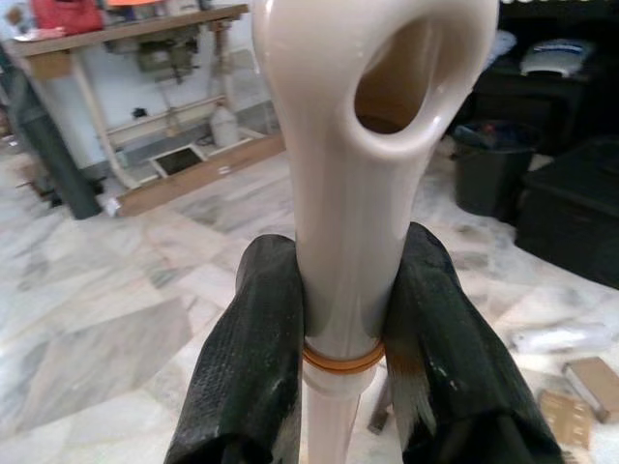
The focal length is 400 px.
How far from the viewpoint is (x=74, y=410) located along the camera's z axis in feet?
3.20

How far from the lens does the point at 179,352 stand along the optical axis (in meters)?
1.07

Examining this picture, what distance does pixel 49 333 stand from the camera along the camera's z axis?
47.29 inches

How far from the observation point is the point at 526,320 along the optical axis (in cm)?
102.1

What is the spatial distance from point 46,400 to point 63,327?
262mm

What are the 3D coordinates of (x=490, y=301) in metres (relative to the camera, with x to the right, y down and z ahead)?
(0.488, 0.195, 1.088)

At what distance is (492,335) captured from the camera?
6.9cm

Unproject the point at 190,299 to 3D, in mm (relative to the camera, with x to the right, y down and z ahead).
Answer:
(-384, 215, 1237)

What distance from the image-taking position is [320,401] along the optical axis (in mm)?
118

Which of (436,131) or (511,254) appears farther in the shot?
(511,254)

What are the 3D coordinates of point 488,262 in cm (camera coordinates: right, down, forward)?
(53.7, 9.8, 121.2)

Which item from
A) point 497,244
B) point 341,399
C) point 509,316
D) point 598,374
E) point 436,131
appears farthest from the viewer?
point 497,244

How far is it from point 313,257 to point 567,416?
978mm

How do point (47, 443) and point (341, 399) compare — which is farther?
point (47, 443)

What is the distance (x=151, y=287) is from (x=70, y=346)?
0.28 metres

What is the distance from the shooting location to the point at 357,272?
0.07 m

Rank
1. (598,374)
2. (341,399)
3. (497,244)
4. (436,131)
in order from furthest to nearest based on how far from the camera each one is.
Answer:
1. (497,244)
2. (598,374)
3. (341,399)
4. (436,131)

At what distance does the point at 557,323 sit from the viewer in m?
1.01

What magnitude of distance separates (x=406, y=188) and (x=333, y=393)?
72 millimetres

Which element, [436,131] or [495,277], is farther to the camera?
[495,277]

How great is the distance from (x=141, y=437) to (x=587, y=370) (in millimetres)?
1002

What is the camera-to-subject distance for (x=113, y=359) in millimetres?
1088

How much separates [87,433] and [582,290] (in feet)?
4.30
